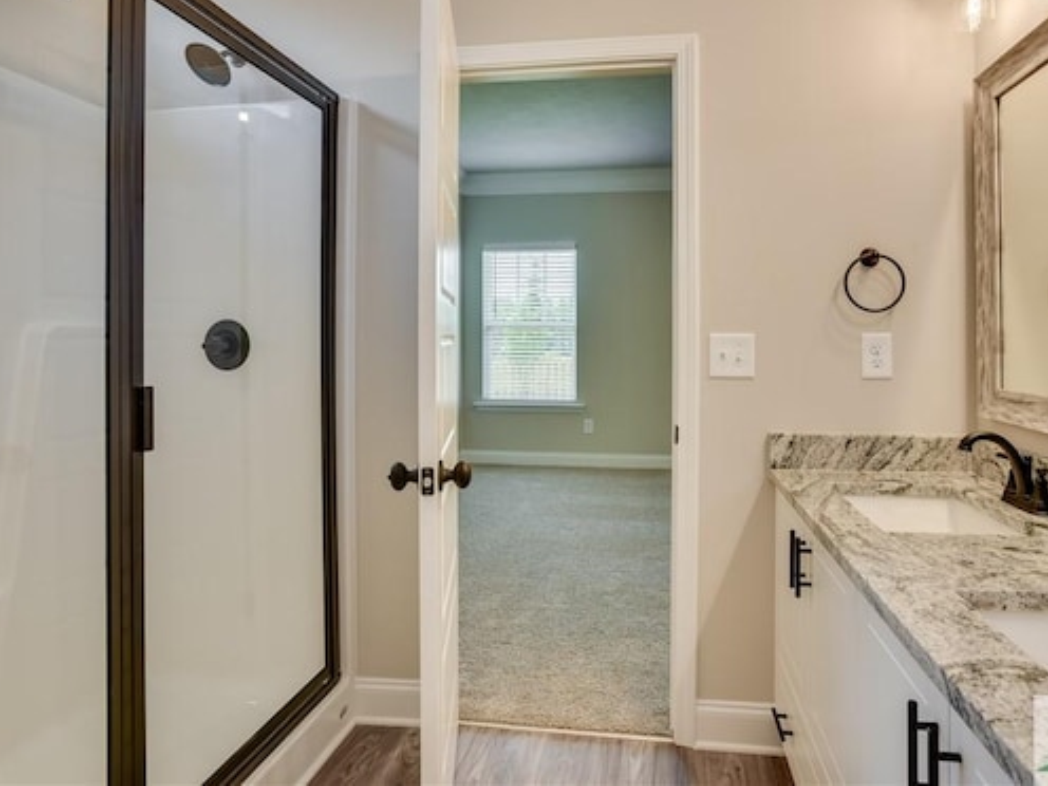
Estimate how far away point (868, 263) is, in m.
1.700
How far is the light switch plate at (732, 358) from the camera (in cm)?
174.9
